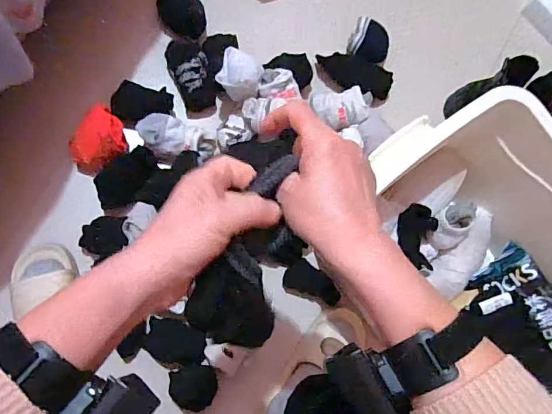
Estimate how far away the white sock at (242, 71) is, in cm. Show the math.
Edges: (248, 54), (230, 100)
True size ≈ 8.2 cm
Apparent size = √((248 - 230)² + (100 - 54)²) = 49 px
Focal length ≈ 440 px
Distance = focal length · true size / apparent size = 440 · 8.2 / 49 = 73.6 cm
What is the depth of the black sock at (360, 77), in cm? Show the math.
Edges: (316, 62), (392, 86)
True size ≈ 14.7 cm
Apparent size = √((392 - 316)² + (86 - 62)²) = 80 px
Distance = focal length · true size / apparent size = 440 · 14.7 / 80 = 80.8 cm
